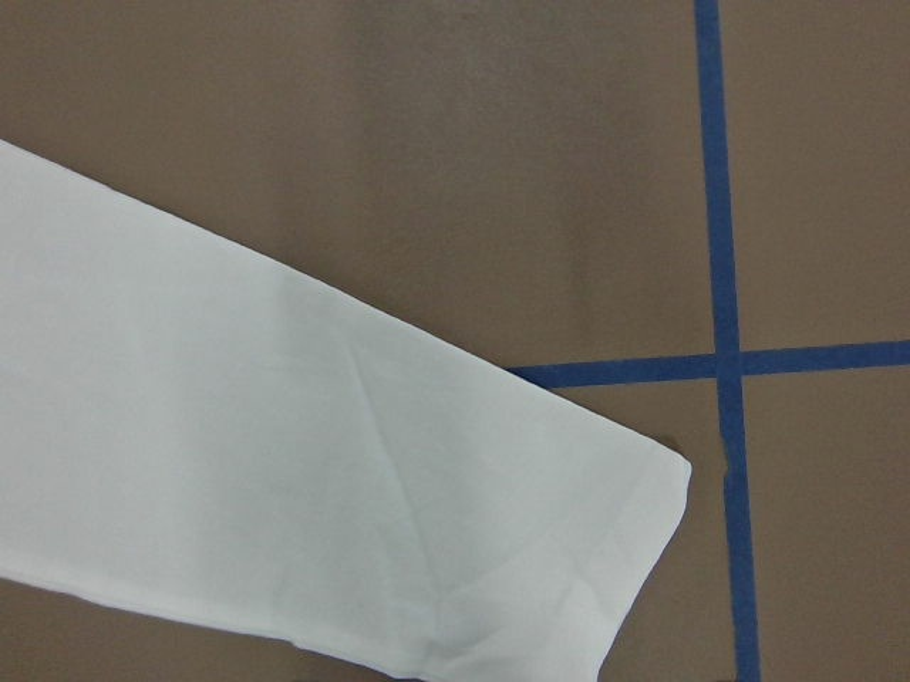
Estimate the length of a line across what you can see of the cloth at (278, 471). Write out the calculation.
Actual size ~ 15.2 cm
Edge pixels: (211, 625), (354, 300)
Apparent size = sqrt((354 - 211)**2 + (625 - 300)**2) = 355 px
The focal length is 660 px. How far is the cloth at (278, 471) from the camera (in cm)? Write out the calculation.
Depth = focal length * actual size / apparent size = 660 * 15.2 / 355 = 28.3 cm
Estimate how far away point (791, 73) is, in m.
0.270
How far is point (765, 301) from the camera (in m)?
0.270
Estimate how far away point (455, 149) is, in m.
0.277
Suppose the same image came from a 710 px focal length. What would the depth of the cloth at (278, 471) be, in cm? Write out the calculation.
Depth = focal length * actual size / apparent size = 710 * 15.2 / 355 = 30.4 cm
